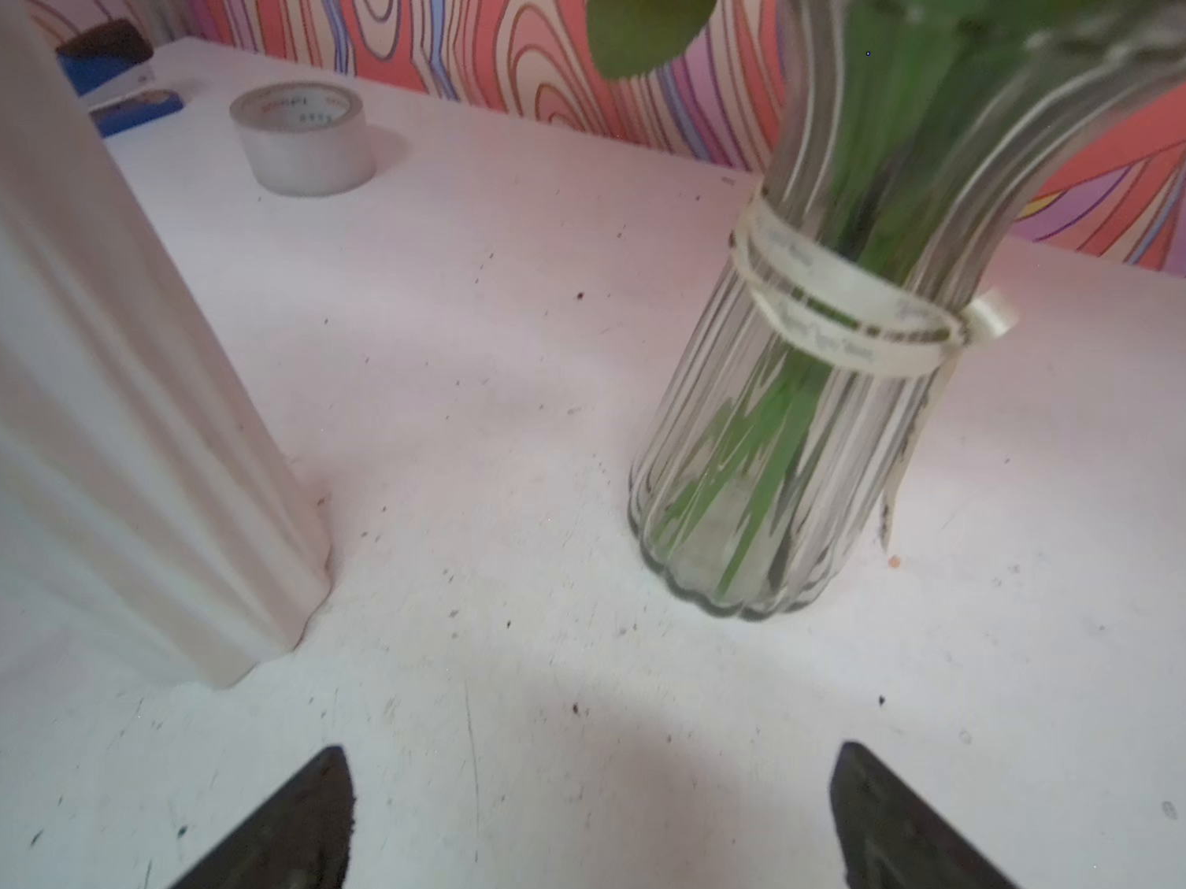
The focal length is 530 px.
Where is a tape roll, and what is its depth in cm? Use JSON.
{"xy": [299, 138], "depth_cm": 40.5}
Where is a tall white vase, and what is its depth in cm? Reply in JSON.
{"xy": [72, 368], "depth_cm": 11.6}
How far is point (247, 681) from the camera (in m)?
0.213
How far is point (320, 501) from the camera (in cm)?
26.5
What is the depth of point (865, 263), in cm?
13.2
